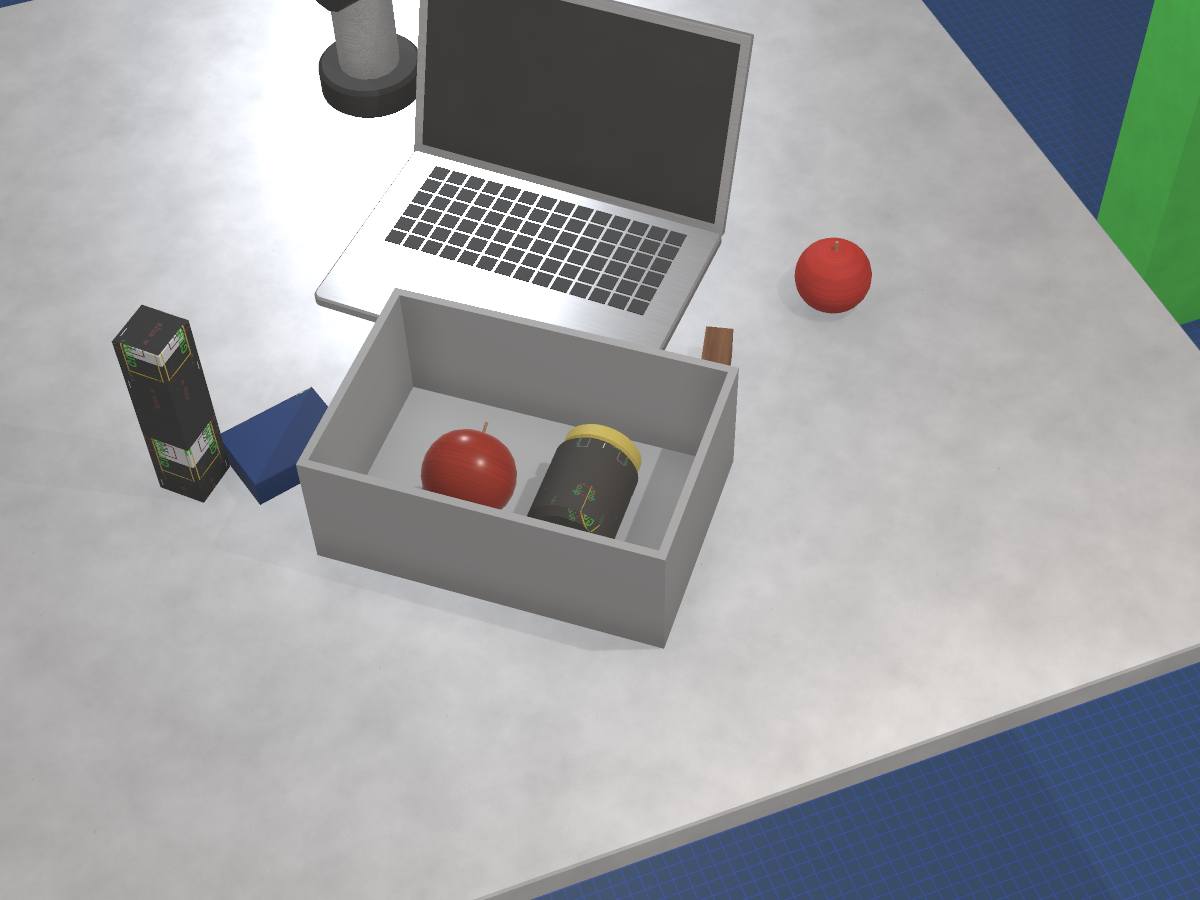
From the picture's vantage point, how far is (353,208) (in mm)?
1772

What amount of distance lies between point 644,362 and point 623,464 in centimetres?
8.6

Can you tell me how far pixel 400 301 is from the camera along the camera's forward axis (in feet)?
5.041

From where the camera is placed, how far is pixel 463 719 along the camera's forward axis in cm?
140.9

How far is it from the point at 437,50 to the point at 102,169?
363 mm

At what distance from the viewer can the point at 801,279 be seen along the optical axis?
1642 millimetres

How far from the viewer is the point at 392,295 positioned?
153.0cm

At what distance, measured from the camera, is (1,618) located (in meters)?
1.477

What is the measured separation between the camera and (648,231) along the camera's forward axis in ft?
5.665

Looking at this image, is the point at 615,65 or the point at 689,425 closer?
the point at 689,425

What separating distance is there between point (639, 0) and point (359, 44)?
0.334 meters

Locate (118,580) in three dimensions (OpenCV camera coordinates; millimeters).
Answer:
(-395, 107, 1499)

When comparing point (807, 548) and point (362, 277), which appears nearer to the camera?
point (807, 548)

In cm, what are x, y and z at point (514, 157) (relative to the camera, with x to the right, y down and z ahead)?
(-8.3, -28.3, 176.5)

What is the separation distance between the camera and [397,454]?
5.161ft

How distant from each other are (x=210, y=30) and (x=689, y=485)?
2.869 feet

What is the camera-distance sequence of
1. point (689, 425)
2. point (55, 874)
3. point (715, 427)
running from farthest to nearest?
point (689, 425) > point (715, 427) > point (55, 874)
